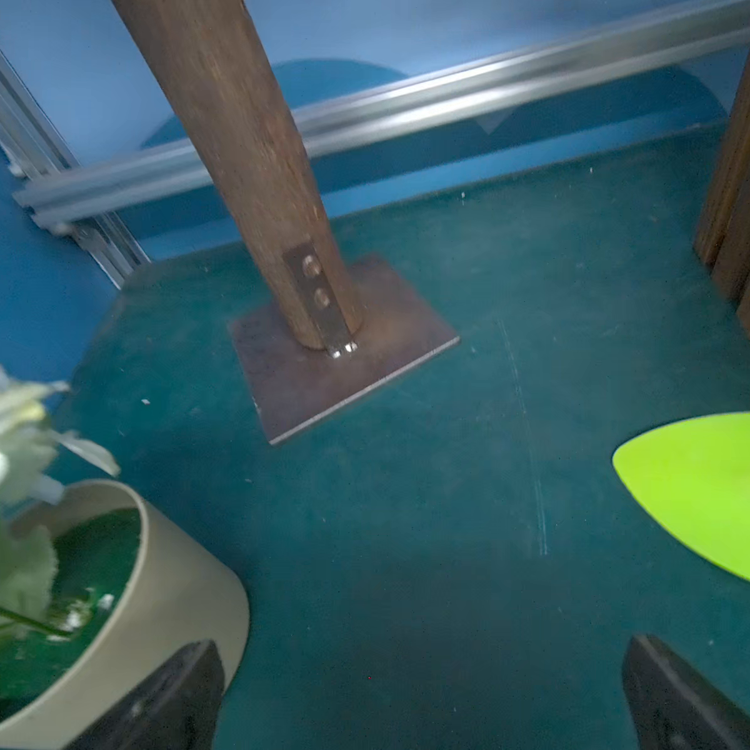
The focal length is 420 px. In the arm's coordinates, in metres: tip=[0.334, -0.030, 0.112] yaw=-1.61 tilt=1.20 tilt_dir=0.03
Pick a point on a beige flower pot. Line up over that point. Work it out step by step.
Beige flower pot: pixel (183, 602)
Going straight down, the gripper lands at: (469, 696)
Offset right in the image ≈ -0.100 m
Offset up in the image ≈ 0.023 m
Image right, in the arm's axes = (cos(yaw), sin(yaw)) = (cos(-1.61), sin(-1.61)) = (-0.039, -0.999)
Image up, in the arm's axes = (-sin(yaw), cos(yaw)) = (0.999, -0.039)
Move = offset right × image right + offset up × image up = -0.100 × (-0.039, -0.999) + 0.023 × (0.999, -0.039) = (0.027, 0.099) m
New position = tip + move = (0.334, -0.030) + (0.027, 0.099) = (0.361, 0.069) m
Length of the move = √(0.027² + 0.099²) = 0.103 m
Lined up to begin with (within 0.02 m)? 0.103 ≥ 0.02, so no
